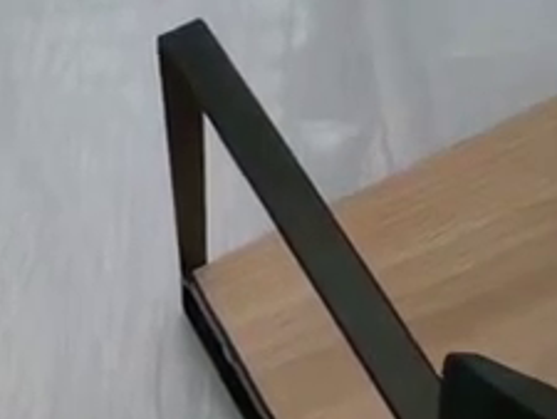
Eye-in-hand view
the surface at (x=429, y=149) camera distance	385 millimetres
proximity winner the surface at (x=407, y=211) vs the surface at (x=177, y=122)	the surface at (x=177, y=122)
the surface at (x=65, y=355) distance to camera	324 millimetres
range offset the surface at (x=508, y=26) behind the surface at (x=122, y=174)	56 millimetres
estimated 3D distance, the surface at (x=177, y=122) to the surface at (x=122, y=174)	173 millimetres
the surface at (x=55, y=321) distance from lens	331 millimetres
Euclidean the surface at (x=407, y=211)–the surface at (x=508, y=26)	154 millimetres
